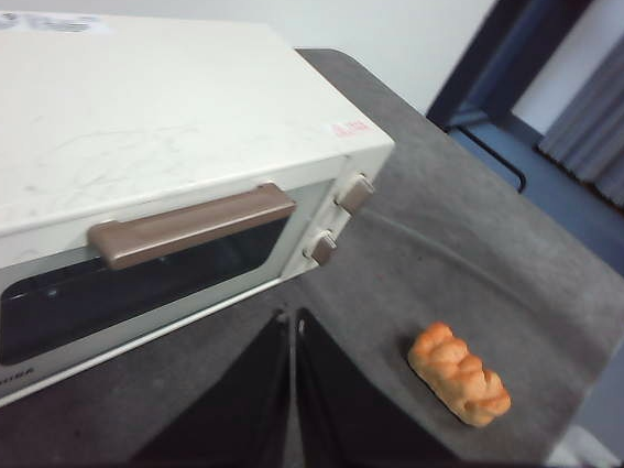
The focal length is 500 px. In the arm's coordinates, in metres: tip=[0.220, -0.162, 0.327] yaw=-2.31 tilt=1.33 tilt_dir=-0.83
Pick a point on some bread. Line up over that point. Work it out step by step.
Bread: pixel (457, 373)
Going straight down, the gripper lands: below the image
Gap right in the image ~ 0.258 m
Gap up in the image ~ 0.226 m
Image right, in the arm's axes = (cos(yaw), sin(yaw)) = (cos(-2.31), sin(-2.31)) = (-0.674, -0.739)
Image up, in the arm's axes = (-sin(yaw), cos(yaw)) = (0.739, -0.674)
Move = gap right * image right + gap up * image up = 0.258 * (-0.674, -0.739) + 0.226 * (0.739, -0.674) = (-0.007, -0.343) m
Target = tip + move = (0.220, -0.162) + (-0.007, -0.343) = (0.213, -0.505) m
Length of the move = sqrt((-0.007)**2 + (-0.343)**2) = 0.343 m
Lined up already (within 0.02 m)? 0.343 >= 0.02, so no
